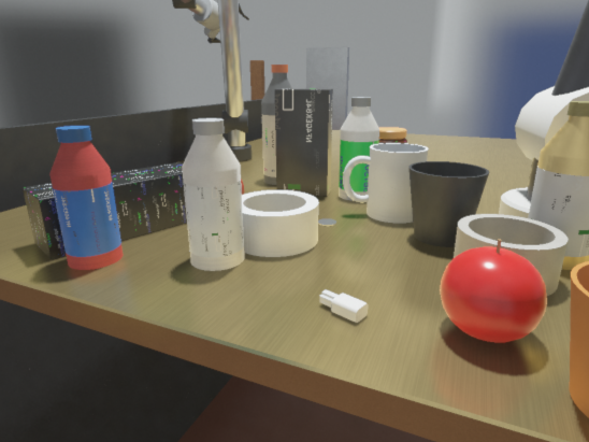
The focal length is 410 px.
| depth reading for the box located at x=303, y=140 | 650 millimetres |
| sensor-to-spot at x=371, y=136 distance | 618 millimetres |
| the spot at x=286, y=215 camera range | 439 millimetres |
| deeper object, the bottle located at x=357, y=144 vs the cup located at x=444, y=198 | the bottle |
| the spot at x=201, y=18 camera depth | 1141 millimetres |
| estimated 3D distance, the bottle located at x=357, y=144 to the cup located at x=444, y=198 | 208 millimetres |
